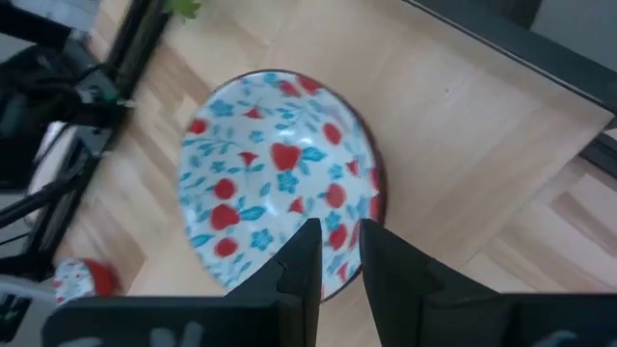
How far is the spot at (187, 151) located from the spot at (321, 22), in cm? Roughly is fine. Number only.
13
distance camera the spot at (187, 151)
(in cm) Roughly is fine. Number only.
19
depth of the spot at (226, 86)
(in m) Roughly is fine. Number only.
0.17
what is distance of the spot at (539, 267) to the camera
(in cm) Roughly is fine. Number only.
28
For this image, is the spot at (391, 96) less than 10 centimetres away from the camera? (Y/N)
N
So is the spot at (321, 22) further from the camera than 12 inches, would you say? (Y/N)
N
